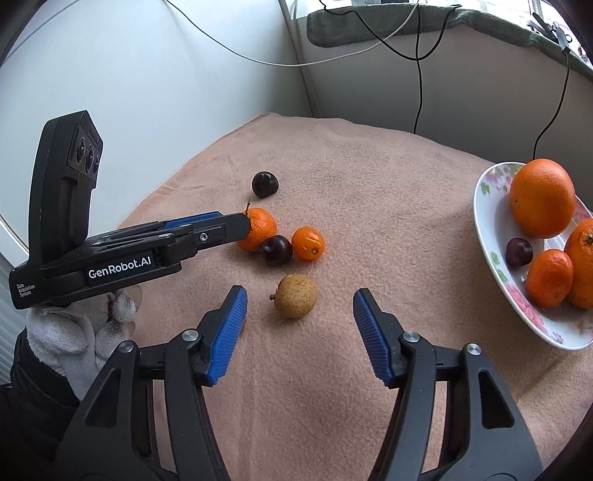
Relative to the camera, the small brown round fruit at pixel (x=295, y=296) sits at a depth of 133 millimeters.
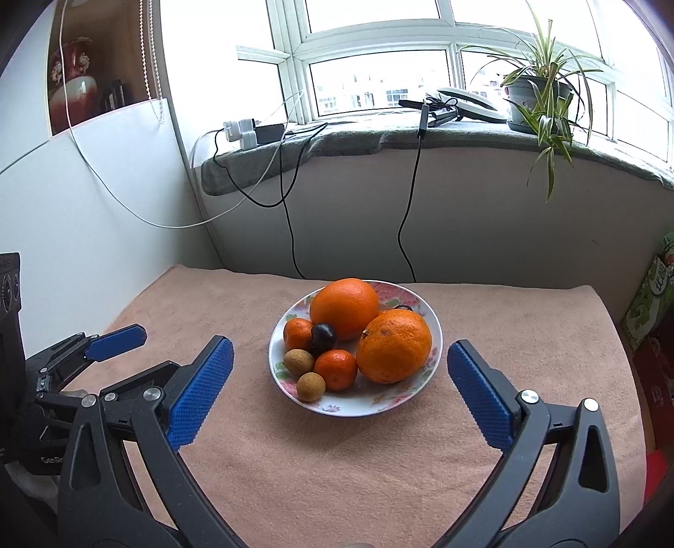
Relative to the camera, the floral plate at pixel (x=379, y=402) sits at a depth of 198 millimeters.
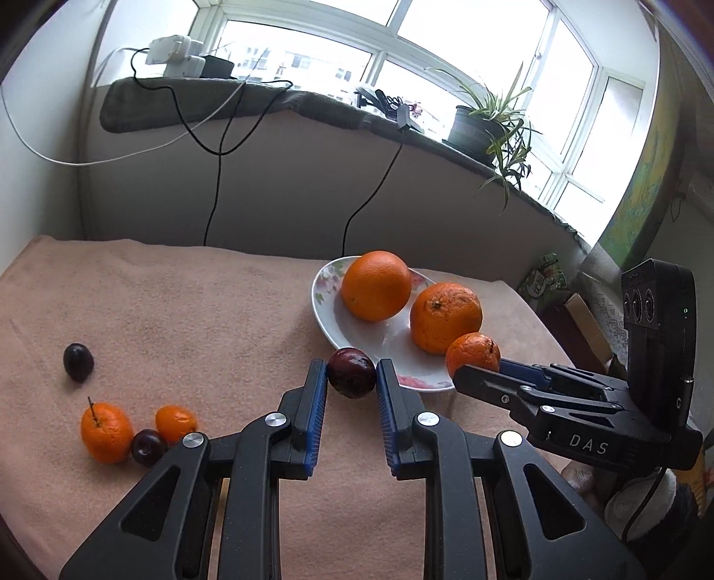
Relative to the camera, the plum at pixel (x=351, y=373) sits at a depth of 112 millimeters.
